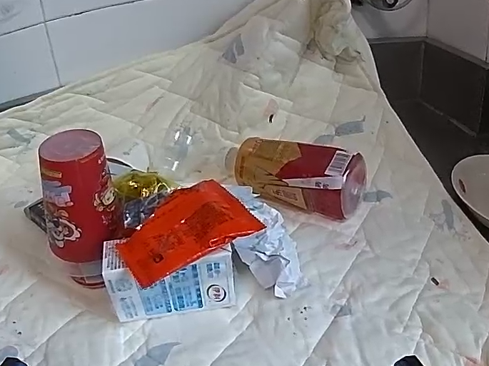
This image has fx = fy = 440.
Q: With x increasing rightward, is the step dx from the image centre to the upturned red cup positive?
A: no
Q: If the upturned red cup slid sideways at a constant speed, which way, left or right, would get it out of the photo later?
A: right
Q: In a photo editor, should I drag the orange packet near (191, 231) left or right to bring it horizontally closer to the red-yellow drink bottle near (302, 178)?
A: right
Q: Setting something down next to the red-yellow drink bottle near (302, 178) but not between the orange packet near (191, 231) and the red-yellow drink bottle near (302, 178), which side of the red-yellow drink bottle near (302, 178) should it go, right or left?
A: right
